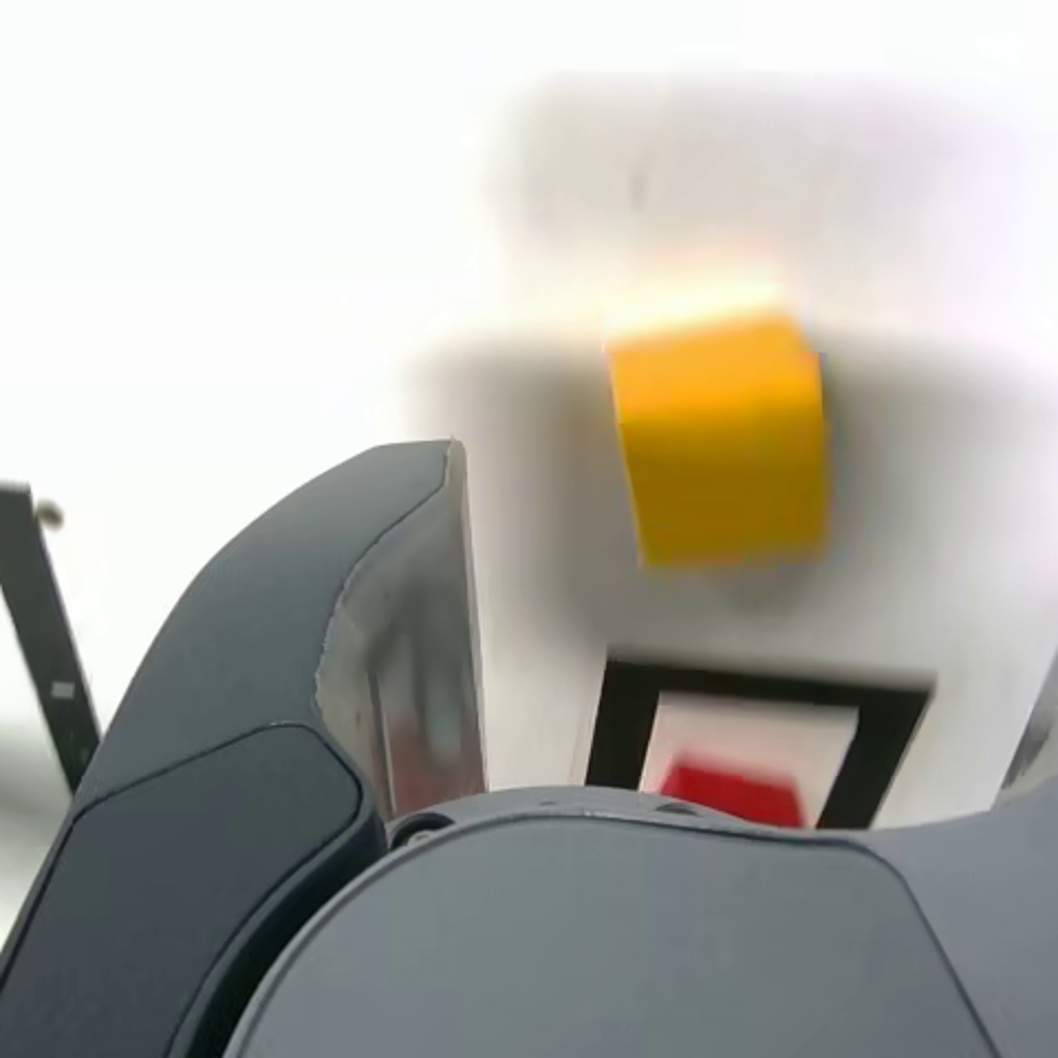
Before the grasp: does the yellow cube @ 717,402 fit within a 2 centimetres grip aperture?
=> no
How far from the camera would you say the black strip @ 3,505 is (centimeters)? Round it. Leave out the unit.
=> 25
how far is it the black strip @ 3,505 to the yellow cube @ 717,402
(in centimeters) Round it. Leave out the unit.
=> 20
If I'm looking through this camera, how far away is the yellow cube @ 717,402 (centimeters)? Round it. Leave out the unit.
=> 17
